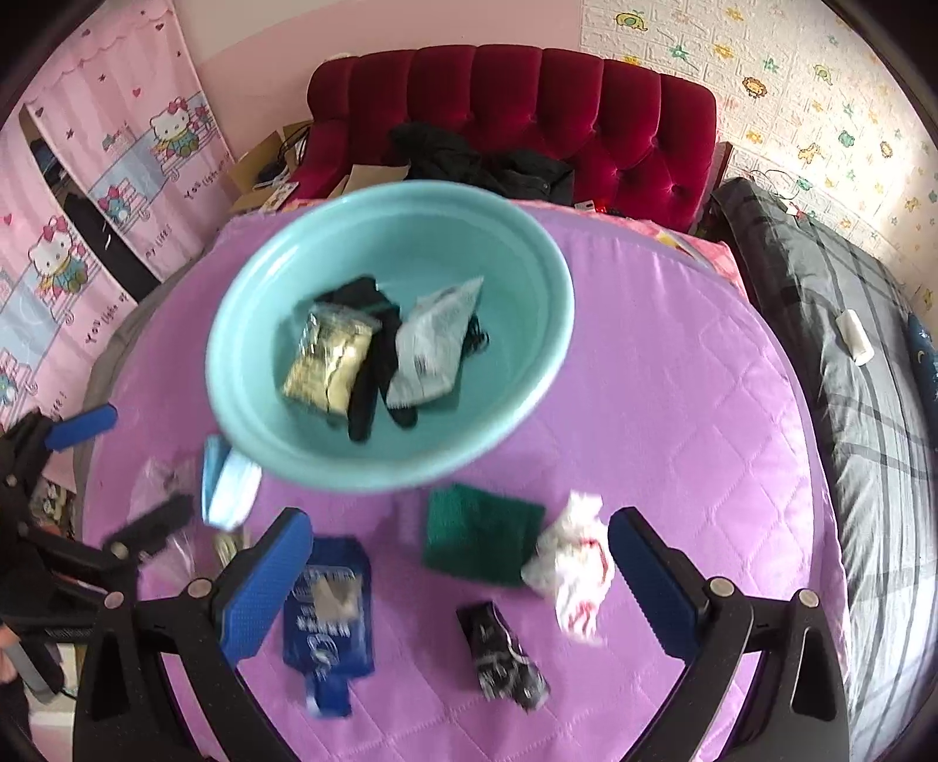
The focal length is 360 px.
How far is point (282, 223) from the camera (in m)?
0.416
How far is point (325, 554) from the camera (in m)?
0.248
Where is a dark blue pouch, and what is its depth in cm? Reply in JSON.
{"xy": [332, 616], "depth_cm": 21.3}
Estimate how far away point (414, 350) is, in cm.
24.7
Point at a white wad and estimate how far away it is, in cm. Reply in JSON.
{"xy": [578, 566], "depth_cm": 18.8}
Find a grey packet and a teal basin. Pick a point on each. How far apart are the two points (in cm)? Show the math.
Grey packet: pixel (434, 340), depth ≈ 25.9 cm
Teal basin: pixel (245, 376), depth ≈ 24.2 cm
Difference across the image ≈ 14.9 cm
Depth difference = 25.9 − 24.2 = 1.7 cm
Straight-line distance = √(difference across the image² + depth difference²) = √(14.9² + 1.7²) = 15.0 cm
